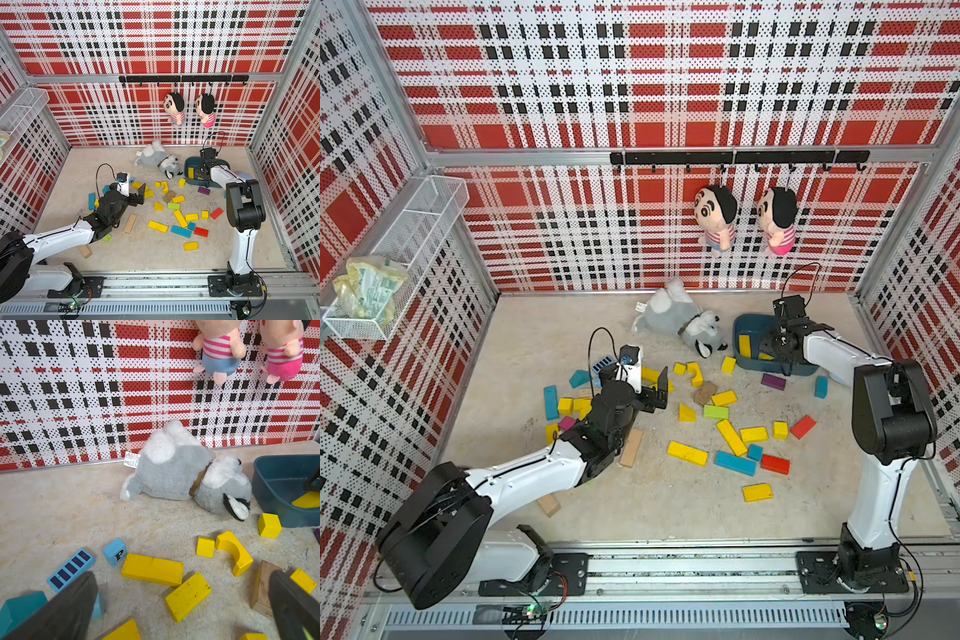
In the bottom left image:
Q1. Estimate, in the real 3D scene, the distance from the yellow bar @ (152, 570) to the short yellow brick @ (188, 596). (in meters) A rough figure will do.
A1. 0.06m

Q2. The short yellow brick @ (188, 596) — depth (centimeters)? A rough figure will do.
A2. 25cm

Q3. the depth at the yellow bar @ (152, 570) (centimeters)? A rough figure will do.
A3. 27cm

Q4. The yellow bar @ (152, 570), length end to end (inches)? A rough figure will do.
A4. 4in

